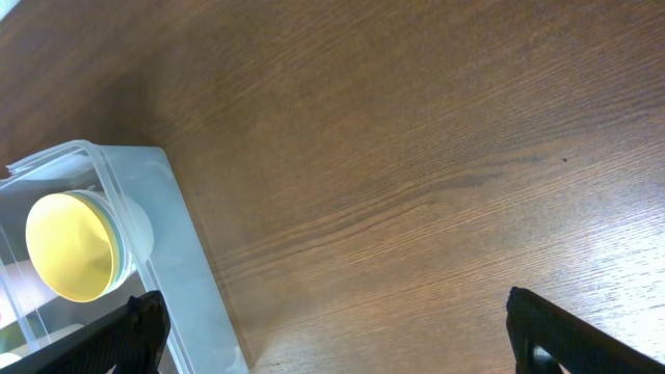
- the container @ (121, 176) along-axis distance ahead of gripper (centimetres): 21
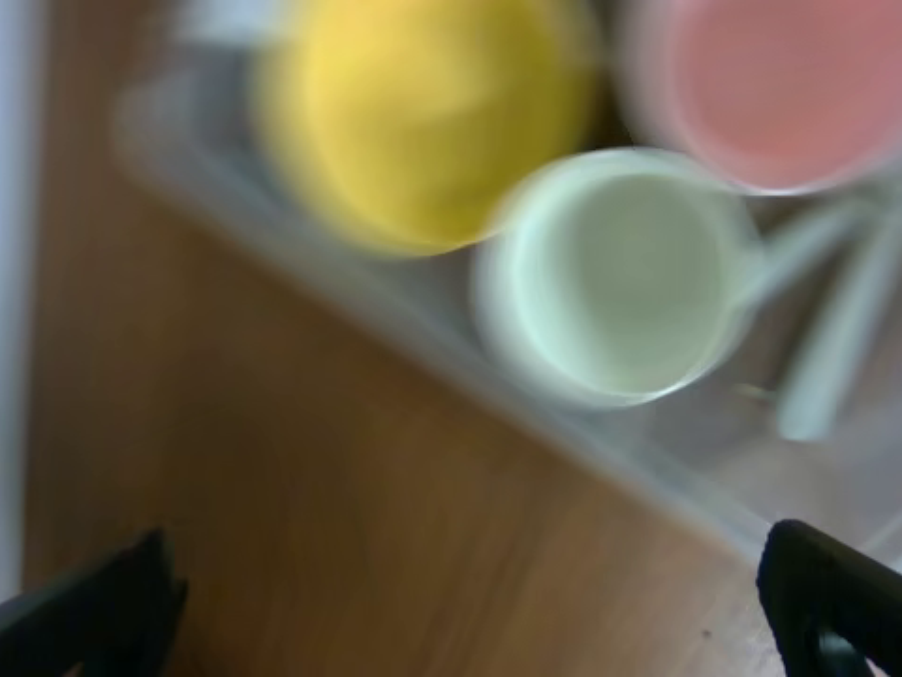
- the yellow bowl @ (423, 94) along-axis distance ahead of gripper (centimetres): 21
